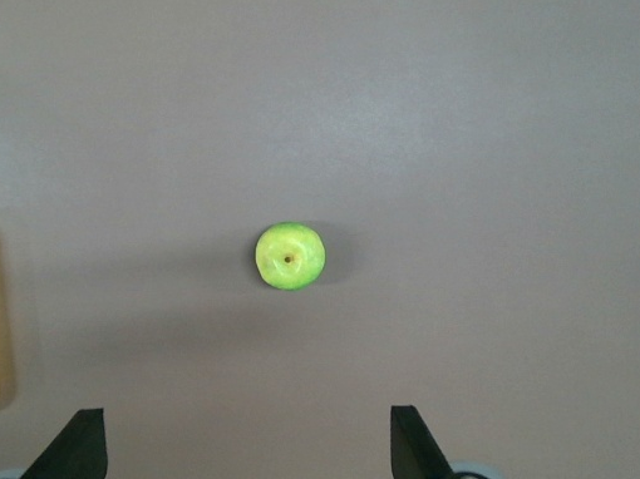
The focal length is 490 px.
Right now, the apple is 0.394m from the gripper tips.
